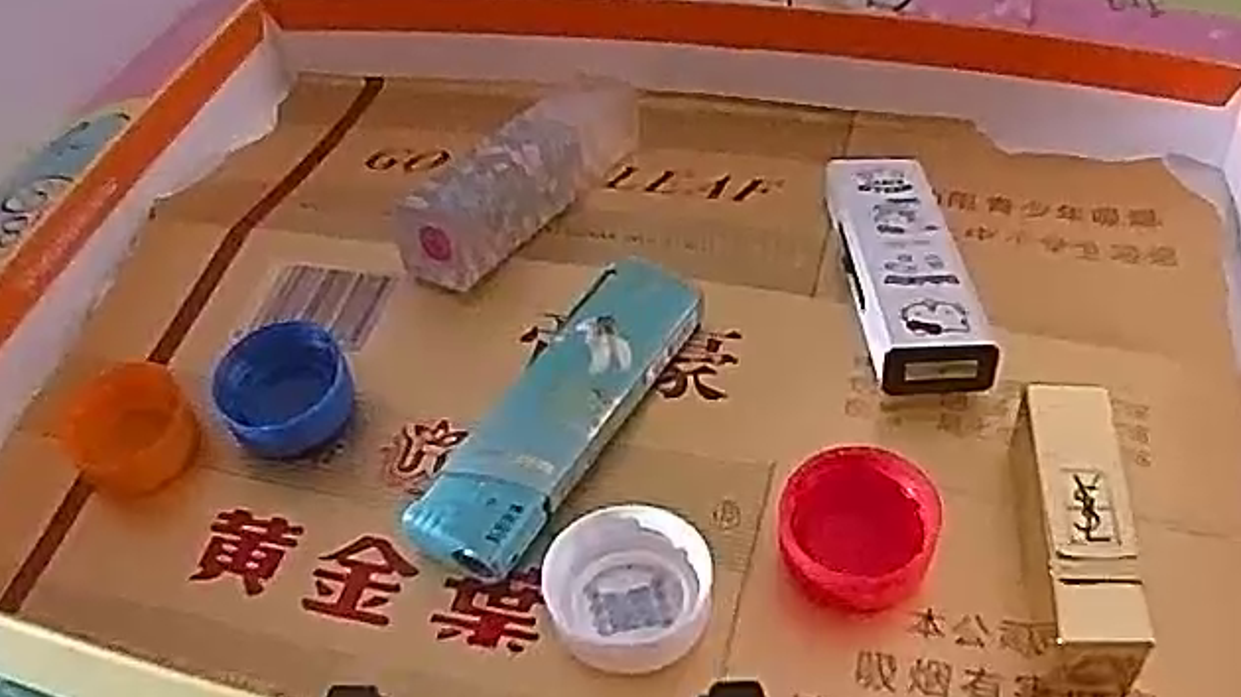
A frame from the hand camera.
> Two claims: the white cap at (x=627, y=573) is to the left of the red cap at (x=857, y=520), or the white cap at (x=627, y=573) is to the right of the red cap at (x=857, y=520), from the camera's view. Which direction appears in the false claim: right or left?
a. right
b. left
a.
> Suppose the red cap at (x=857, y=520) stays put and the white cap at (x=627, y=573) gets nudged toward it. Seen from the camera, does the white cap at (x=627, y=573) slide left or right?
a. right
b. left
a.
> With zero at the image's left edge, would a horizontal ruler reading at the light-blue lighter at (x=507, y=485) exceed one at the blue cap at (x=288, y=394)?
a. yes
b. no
a.
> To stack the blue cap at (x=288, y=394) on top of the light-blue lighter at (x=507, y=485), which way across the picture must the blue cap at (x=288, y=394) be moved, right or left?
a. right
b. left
a.
